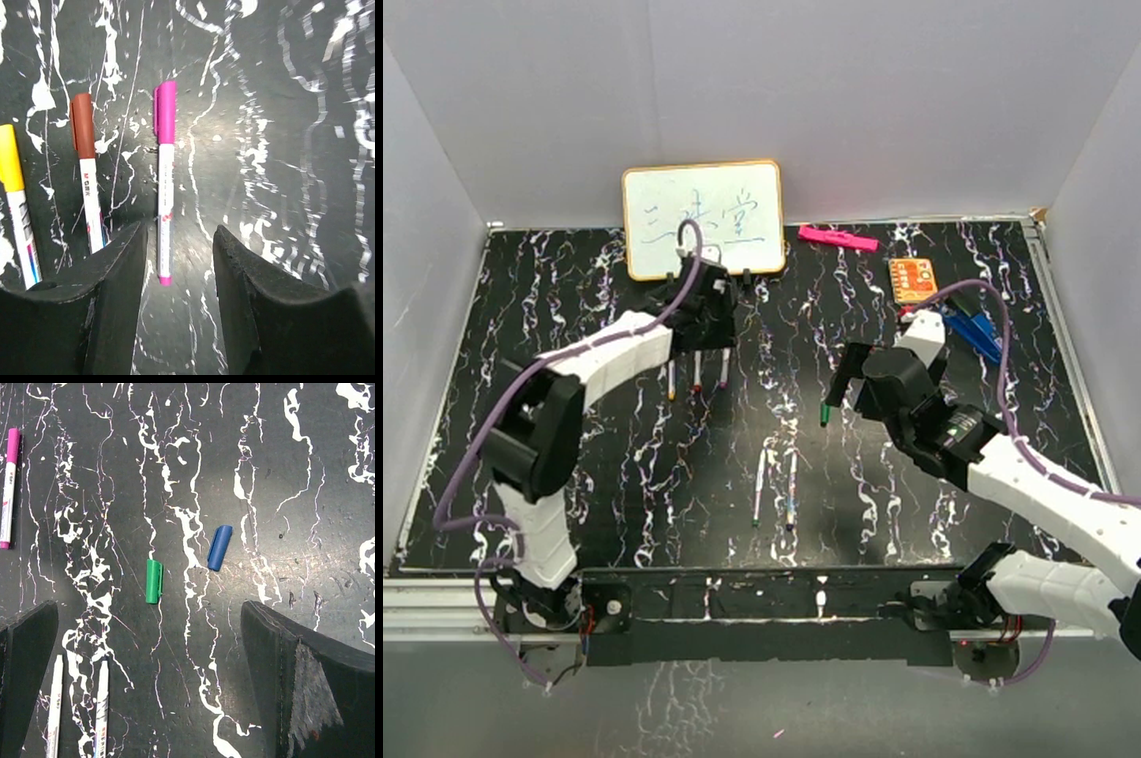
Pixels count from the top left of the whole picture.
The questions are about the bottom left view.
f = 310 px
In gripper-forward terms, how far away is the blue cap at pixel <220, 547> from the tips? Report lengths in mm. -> 112 millimetres
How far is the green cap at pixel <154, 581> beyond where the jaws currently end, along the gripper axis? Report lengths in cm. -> 9.7 centimetres
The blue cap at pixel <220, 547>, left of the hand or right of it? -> Right
